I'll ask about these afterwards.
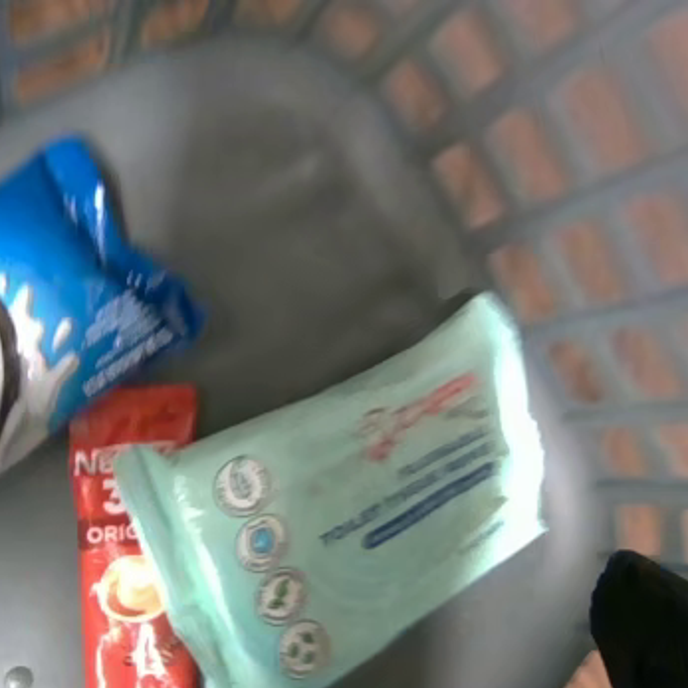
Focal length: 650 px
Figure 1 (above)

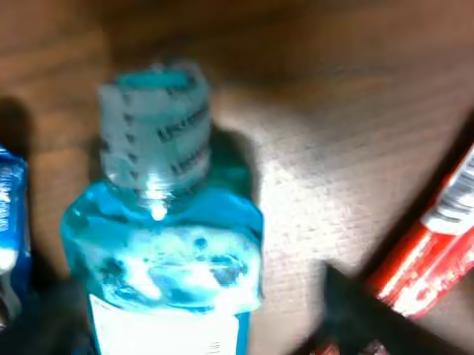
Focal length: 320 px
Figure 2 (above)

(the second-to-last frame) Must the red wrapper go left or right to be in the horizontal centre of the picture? right
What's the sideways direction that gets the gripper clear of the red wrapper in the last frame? left
